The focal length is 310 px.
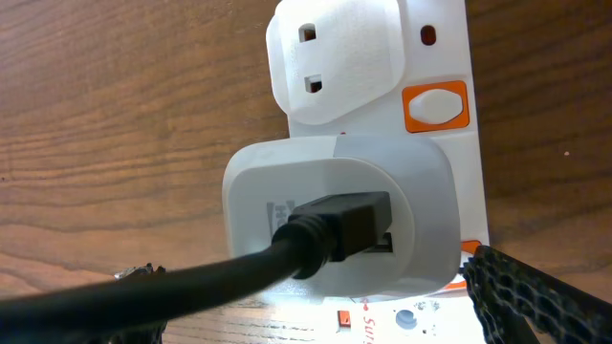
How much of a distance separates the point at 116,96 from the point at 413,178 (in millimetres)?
179

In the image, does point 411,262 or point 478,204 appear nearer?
point 411,262

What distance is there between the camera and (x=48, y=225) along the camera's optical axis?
0.211m

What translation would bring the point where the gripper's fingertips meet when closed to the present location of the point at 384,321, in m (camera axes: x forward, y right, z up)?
(0.016, 0.030, -0.020)

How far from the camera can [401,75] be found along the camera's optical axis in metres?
0.100

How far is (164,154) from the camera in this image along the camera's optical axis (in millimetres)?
172

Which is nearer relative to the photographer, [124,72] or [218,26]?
[218,26]

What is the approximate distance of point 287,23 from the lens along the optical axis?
11.2 cm

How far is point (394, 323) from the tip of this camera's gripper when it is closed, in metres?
0.041

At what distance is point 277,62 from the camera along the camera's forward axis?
0.114m

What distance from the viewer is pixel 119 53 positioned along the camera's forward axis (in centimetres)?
17.8

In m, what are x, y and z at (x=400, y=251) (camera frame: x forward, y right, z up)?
(0.076, 0.024, -0.020)

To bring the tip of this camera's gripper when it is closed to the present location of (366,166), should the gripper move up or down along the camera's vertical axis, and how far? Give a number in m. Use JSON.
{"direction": "up", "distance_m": 0.036}

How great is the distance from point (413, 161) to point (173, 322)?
17.3cm

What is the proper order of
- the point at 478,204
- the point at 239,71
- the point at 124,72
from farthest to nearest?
the point at 124,72, the point at 239,71, the point at 478,204

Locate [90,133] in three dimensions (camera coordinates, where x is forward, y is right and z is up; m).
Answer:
(0.191, -0.132, 0.023)

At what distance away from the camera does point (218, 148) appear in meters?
0.161

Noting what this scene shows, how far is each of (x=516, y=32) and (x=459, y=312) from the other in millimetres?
103

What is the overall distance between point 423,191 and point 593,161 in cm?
8.2

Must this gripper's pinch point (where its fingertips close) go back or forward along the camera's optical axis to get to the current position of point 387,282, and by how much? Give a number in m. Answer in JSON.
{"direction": "back", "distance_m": 0.017}

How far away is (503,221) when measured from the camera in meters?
0.119

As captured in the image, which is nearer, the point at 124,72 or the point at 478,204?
the point at 478,204

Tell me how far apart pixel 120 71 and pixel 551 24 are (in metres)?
0.206

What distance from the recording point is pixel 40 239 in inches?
8.46

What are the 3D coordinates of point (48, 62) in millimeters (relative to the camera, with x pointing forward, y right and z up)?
(199, -165, 70)

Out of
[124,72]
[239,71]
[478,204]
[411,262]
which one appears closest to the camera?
[411,262]

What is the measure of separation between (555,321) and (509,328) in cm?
2.2
